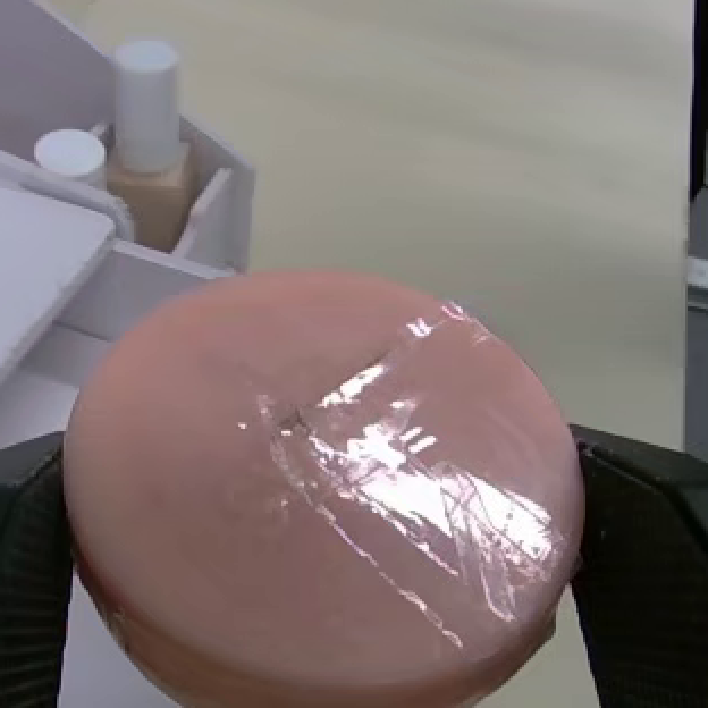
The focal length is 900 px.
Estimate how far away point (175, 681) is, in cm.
8.4
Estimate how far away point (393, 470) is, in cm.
9.1
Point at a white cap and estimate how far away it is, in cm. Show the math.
Pixel: (146, 66)
Opposite edges: (146, 41), (146, 173)
Apparent span = 173 − 41 = 132 px
Real span ≈ 4.9 cm
Depth = focal length × real span / apparent span = 900 × 4.9 / 132 = 33.4 cm
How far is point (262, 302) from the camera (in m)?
0.107
